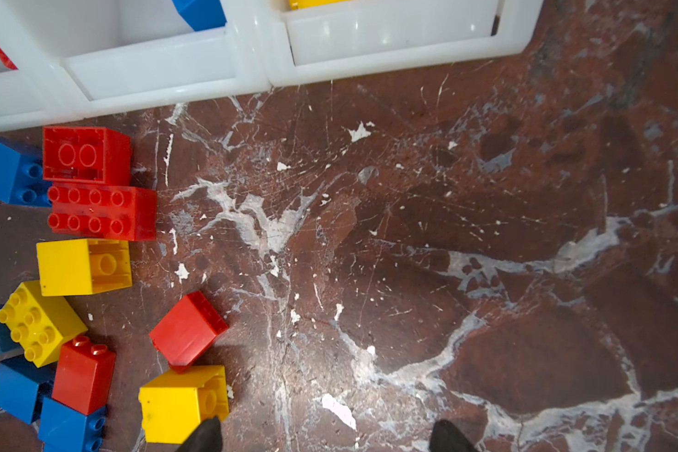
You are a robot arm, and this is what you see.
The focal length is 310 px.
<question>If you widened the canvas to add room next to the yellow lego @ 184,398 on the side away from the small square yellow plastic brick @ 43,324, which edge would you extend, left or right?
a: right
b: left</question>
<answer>a</answer>
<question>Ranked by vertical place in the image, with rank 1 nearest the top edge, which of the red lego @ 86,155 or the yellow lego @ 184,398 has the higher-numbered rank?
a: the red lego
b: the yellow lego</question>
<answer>b</answer>
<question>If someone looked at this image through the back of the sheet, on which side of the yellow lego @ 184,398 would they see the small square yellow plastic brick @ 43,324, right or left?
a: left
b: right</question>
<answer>b</answer>
